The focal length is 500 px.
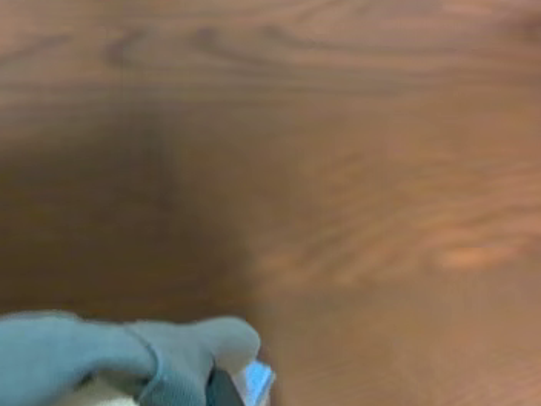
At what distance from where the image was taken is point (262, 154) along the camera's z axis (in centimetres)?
49.0

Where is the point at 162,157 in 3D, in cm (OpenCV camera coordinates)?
(-10.2, -4.2, 45.9)

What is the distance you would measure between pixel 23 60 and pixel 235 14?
220 millimetres

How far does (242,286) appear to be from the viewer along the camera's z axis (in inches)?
17.51

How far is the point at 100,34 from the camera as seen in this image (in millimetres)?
479

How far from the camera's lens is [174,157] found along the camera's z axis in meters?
0.463

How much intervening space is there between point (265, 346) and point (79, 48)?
0.332 metres

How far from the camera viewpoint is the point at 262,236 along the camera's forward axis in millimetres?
465

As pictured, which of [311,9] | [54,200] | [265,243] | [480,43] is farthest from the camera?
[480,43]

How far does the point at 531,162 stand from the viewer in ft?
1.894

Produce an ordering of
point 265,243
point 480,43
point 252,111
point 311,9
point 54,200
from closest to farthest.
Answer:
point 54,200
point 265,243
point 252,111
point 311,9
point 480,43

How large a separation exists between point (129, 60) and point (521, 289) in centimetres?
44.5

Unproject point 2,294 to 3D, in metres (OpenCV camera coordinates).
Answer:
(-0.223, 0.076, 0.383)

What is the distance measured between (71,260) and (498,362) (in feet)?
1.325

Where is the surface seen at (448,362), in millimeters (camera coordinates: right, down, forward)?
(160, 147, 480)

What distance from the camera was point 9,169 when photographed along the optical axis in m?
0.415

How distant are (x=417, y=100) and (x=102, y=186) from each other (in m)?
0.341

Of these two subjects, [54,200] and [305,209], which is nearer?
[54,200]

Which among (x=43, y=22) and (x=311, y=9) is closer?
(x=43, y=22)

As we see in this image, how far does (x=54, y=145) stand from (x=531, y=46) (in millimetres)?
540

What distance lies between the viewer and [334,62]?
0.546 meters

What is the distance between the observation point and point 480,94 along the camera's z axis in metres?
0.586

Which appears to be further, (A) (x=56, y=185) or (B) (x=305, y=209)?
(B) (x=305, y=209)
